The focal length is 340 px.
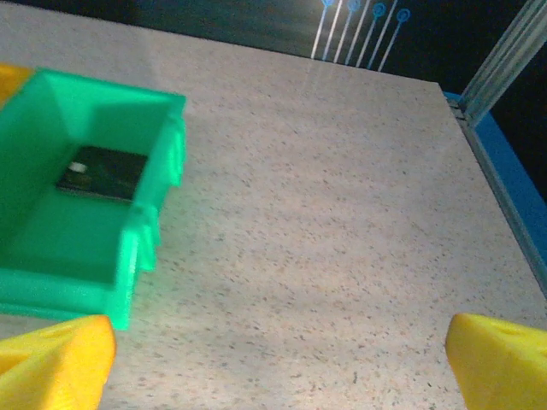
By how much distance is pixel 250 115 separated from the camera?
16.01 inches

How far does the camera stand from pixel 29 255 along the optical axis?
0.817 ft

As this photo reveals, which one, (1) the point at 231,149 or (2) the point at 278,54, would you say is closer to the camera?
(1) the point at 231,149

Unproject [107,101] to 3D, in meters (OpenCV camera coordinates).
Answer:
(-0.142, -0.091, 0.281)

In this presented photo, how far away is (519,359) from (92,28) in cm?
57.4

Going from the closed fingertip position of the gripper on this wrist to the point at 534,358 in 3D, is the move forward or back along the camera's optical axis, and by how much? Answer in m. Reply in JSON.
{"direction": "back", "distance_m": 0.028}

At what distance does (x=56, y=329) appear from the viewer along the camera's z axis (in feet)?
0.27

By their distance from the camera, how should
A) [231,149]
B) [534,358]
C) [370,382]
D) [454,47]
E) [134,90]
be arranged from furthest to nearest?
[454,47] → [231,149] → [134,90] → [370,382] → [534,358]

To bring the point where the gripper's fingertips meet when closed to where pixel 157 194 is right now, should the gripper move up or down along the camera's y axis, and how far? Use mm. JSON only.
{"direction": "up", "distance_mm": 45}

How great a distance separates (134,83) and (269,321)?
1.077 ft

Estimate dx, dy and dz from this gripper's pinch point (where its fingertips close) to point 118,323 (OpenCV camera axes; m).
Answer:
(-0.098, 0.037, 0.112)

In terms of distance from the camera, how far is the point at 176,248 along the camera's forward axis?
11.02 inches

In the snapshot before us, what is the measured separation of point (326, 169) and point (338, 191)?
0.109ft

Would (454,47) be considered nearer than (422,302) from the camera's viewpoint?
No

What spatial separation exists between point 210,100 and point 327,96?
0.16 m

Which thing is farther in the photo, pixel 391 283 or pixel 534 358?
pixel 391 283

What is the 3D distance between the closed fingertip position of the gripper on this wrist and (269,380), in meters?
0.16

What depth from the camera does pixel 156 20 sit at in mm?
492

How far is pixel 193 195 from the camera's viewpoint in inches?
12.50

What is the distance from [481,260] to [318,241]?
0.17 meters

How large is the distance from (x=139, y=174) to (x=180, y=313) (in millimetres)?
136

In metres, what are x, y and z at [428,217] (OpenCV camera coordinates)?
(0.164, 0.010, 0.355)

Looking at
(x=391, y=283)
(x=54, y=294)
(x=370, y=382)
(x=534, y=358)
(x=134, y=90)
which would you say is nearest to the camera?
(x=534, y=358)

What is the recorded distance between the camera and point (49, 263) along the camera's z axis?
0.815 feet

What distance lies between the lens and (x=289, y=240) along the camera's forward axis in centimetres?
30.5

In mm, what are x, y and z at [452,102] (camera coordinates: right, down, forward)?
(296, -177, 552)

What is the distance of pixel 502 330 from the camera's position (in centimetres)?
7.7
